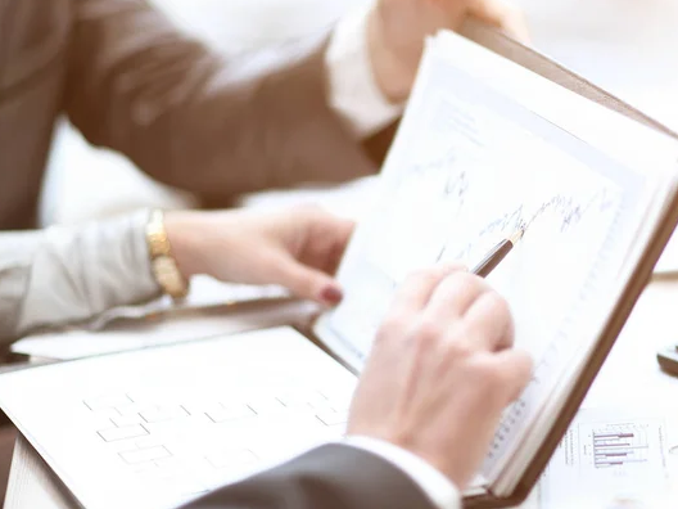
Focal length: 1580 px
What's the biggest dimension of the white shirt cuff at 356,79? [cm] 9.5
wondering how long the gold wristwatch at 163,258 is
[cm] 6.5
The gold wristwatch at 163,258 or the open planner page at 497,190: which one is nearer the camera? open planner page
